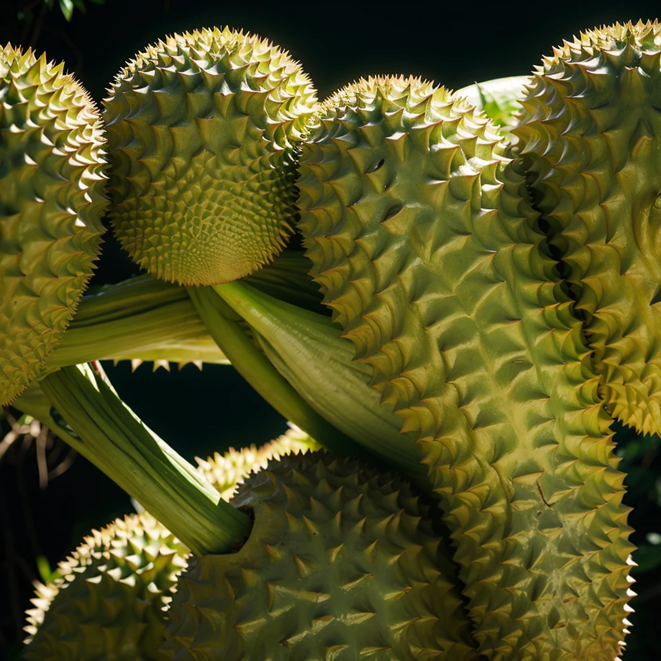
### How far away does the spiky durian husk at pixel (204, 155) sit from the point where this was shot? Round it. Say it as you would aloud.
Seventy-nine centimetres

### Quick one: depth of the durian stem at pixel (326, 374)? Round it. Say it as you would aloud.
Eighty-seven centimetres

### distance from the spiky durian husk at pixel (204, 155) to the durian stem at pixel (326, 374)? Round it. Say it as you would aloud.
Nineteen centimetres

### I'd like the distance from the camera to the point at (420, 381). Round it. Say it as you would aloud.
Seventy-nine centimetres

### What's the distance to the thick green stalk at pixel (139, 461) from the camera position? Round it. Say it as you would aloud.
Eighty-five centimetres

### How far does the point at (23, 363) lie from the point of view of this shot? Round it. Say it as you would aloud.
Seventy-eight centimetres

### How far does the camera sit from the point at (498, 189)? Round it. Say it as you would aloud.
Seventy-nine centimetres

